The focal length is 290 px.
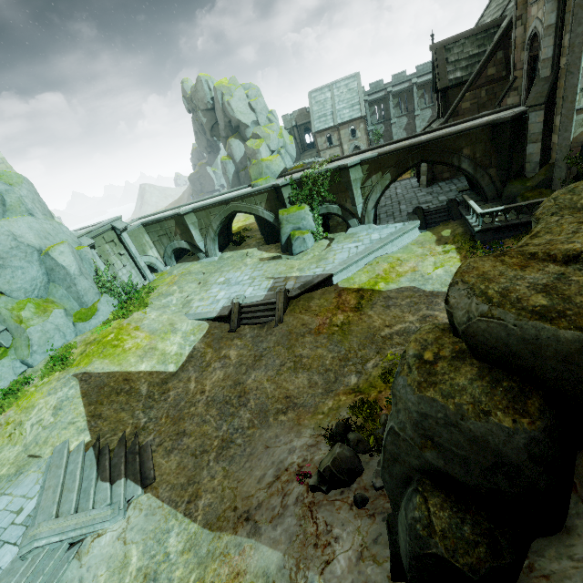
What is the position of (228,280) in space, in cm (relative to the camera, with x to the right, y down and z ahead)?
(-478, -86, 2200)

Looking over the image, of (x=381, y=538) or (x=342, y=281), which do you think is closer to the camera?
(x=381, y=538)

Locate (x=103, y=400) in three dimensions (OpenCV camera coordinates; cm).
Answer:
(-889, 515, 1378)

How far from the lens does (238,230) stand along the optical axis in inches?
1330

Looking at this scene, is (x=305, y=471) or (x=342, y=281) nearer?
(x=305, y=471)

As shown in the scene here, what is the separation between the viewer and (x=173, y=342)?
16.8m

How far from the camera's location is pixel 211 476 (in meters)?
10.0

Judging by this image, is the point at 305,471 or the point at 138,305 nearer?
the point at 305,471

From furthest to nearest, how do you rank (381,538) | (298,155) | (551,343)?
(298,155) > (381,538) > (551,343)

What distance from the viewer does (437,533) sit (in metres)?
3.10

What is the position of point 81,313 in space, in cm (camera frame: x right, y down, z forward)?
(-1364, 145, 1894)

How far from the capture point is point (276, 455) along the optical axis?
9.79m

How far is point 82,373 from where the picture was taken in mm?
14977

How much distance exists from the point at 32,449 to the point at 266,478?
10708 millimetres

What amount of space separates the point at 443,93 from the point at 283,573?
30.9 meters

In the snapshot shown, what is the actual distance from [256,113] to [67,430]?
174ft

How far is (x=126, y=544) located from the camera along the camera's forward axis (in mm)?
8680

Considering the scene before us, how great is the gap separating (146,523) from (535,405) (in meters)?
11.2

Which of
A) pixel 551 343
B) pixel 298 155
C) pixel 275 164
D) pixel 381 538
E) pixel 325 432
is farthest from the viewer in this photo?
pixel 298 155

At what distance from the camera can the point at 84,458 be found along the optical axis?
37.4 ft

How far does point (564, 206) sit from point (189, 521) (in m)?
12.0

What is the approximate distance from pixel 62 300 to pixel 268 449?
1692cm

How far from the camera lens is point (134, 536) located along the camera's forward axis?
8.83m
